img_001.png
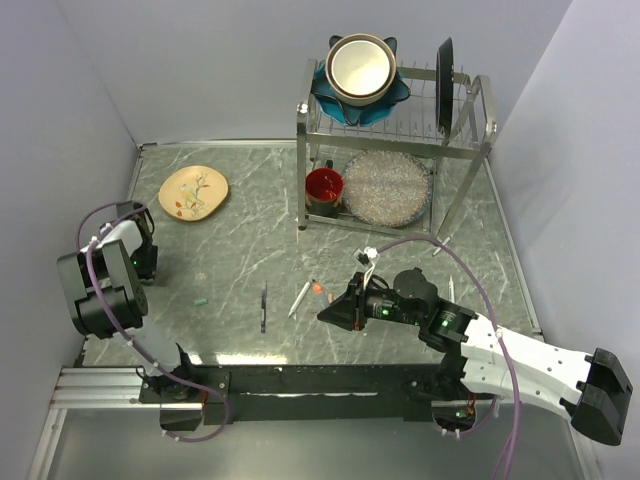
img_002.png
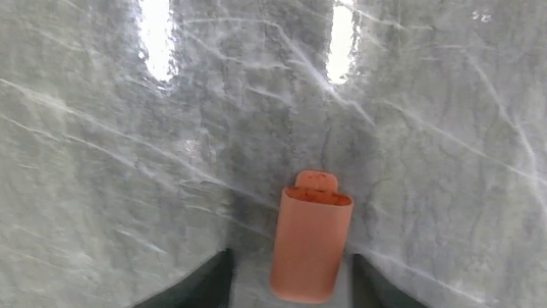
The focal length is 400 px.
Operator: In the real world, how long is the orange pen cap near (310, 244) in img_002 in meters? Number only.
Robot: 0.046
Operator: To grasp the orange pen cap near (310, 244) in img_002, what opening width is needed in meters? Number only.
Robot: 0.023
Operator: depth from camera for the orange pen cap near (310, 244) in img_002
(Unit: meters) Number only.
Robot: 0.131
